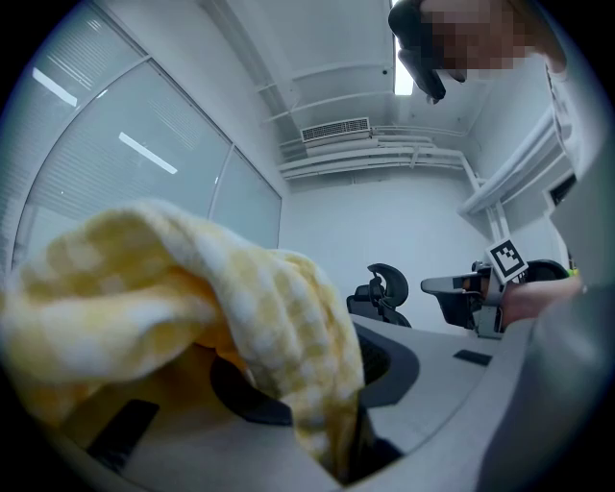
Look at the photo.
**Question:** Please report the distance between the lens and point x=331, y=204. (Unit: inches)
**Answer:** 87.5 in.

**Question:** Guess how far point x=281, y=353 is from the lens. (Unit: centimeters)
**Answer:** 6.8 cm.

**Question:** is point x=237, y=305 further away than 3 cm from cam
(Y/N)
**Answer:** Y.

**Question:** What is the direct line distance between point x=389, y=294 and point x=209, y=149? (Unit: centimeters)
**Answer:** 158.2 cm.

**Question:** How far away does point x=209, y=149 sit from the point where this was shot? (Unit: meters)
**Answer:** 0.939 m.

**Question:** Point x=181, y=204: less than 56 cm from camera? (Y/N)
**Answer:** N.

